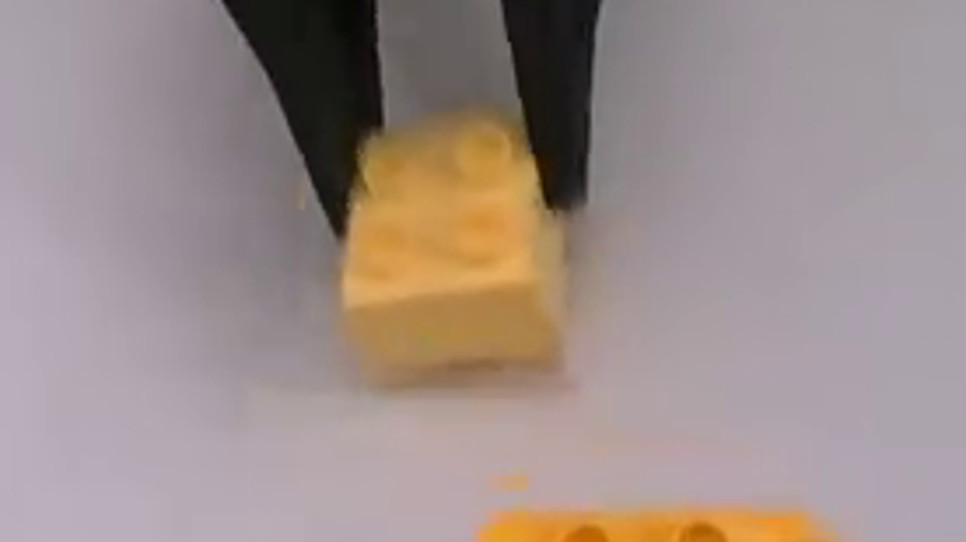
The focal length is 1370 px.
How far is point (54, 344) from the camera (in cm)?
25.3
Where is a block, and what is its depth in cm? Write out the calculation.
Pixel: (453, 260)
Edges: (451, 117), (451, 368)
Span in pixels = 368 - 117 = 251 px
Actual span ~ 4.1 cm
Depth = focal length * actual span / span in pixels = 1370 * 4.1 / 251 = 22.4 cm
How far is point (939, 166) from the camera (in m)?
0.251
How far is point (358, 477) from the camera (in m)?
0.227
